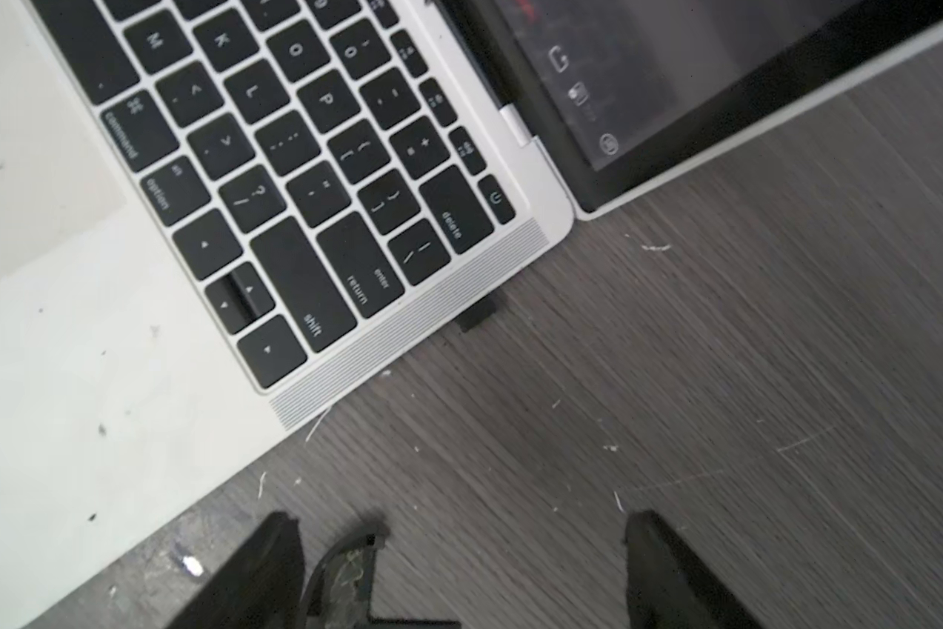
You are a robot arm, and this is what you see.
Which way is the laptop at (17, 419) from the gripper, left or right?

The answer is left.

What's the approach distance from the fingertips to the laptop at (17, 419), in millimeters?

47 mm.

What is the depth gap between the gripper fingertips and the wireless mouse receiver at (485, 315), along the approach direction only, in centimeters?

9 cm from the fingertips.

